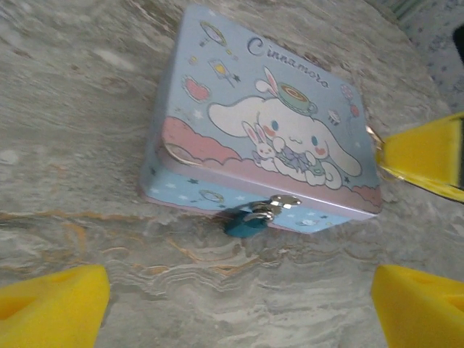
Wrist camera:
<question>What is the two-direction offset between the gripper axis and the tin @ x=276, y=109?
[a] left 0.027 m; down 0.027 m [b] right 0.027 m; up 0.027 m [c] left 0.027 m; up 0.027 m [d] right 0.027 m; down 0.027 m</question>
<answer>b</answer>
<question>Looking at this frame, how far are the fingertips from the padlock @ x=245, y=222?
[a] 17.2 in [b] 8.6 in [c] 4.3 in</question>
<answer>c</answer>
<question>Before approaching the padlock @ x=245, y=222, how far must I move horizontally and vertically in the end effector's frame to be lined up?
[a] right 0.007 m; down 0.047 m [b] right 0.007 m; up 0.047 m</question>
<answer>a</answer>
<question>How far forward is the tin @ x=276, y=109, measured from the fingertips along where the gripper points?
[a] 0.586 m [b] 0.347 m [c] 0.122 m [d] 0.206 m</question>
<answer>c</answer>
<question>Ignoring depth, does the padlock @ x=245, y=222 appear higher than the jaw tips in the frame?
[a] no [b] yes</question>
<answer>b</answer>
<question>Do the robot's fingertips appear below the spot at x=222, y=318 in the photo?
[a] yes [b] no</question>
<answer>b</answer>
